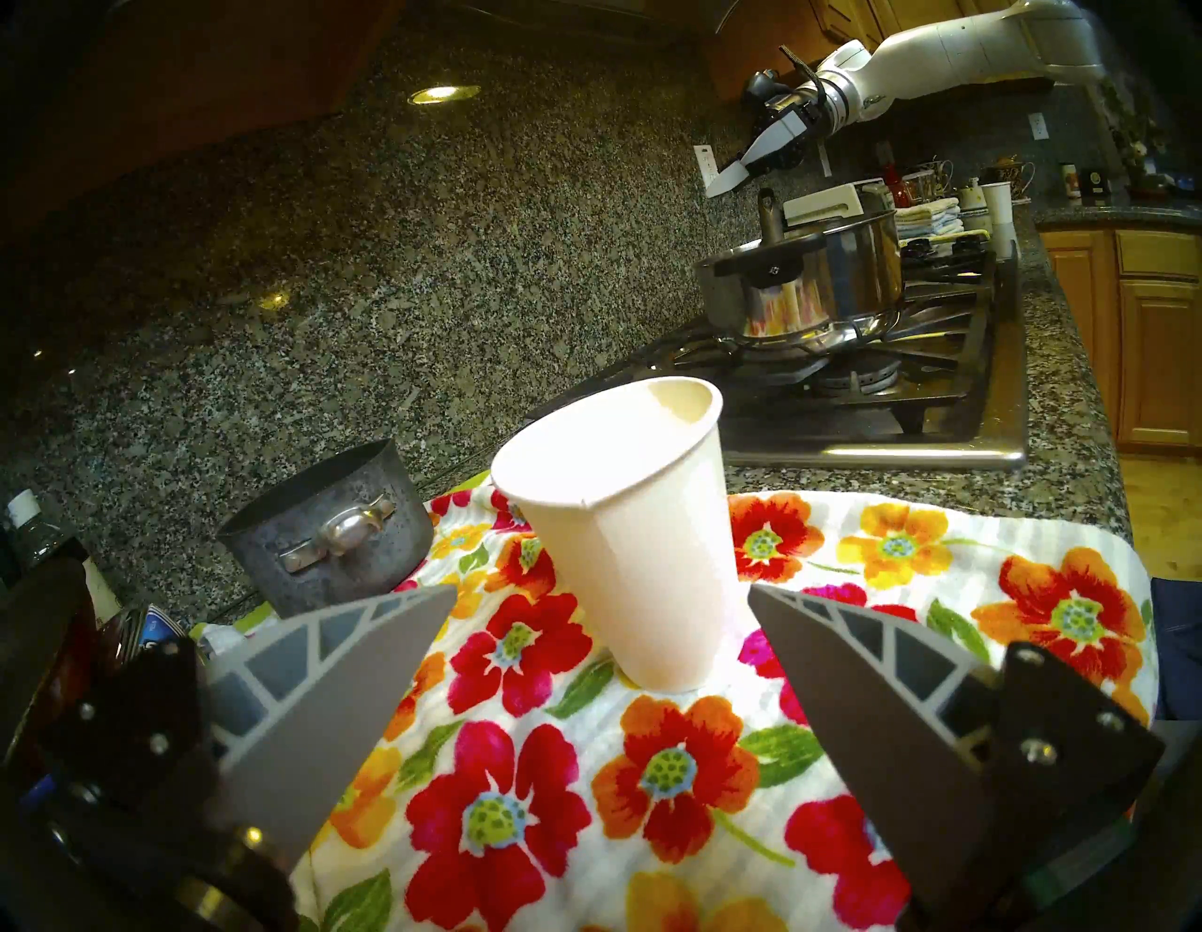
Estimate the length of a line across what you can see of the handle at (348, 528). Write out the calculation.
Physical span ≈ 8.6 cm
Edge pixels: (284, 567), (393, 503)
Span in the image = √((393 − 284)² + (567 − 503)²) = 126 px
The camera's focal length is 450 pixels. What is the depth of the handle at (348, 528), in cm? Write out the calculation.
Depth = focal length × physical span ÷ span in the image = 450 × 8.6 ÷ 126 = 30.7 cm
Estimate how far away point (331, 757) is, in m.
0.069
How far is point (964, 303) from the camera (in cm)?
41.9
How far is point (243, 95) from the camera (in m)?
0.327
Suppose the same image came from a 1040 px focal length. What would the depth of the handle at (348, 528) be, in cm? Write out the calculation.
Depth = focal length × physical span ÷ span in the image = 1040 × 8.6 ÷ 126 = 71.0 cm
